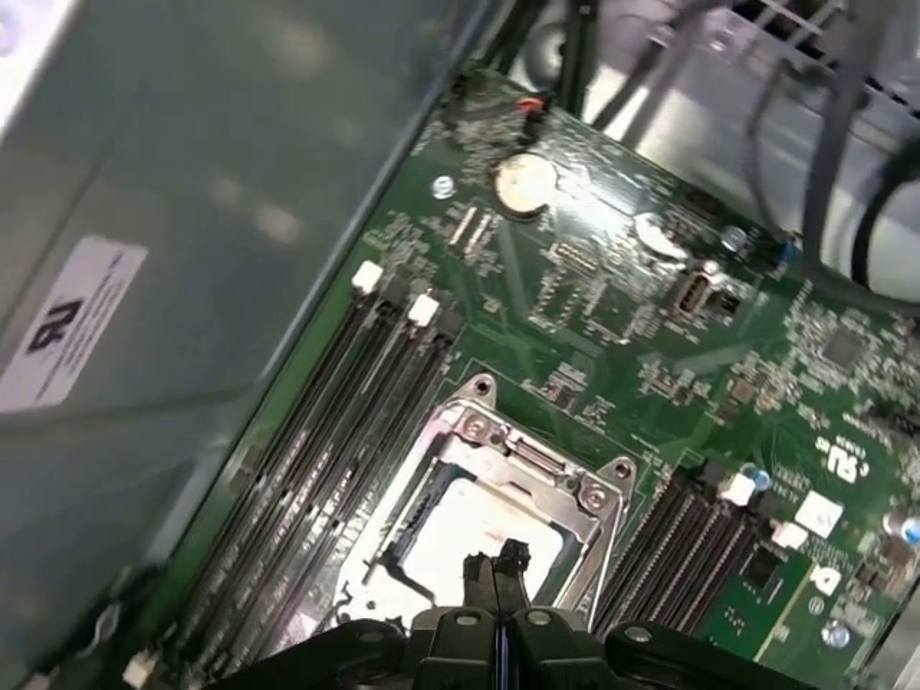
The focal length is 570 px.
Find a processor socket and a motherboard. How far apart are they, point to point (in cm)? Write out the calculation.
Processor socket: pixel (477, 485), depth: about 19.1 cm
Motherboard: pixel (561, 355), depth: about 19.7 cm
Gap in the image plane: about 5.2 cm
Depth gap = 19.7 - 19.1 = 0.6 cm
Straight-line distance = sqrt(gap in the image plane^2 + depth gap^2) = sqrt(5.2^2 + 0.6^2) = 5.2 cm
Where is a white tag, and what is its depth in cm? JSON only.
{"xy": [46, 365], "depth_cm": 8.7}
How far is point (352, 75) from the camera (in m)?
0.130
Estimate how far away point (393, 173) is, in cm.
19.7
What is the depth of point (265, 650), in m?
0.197
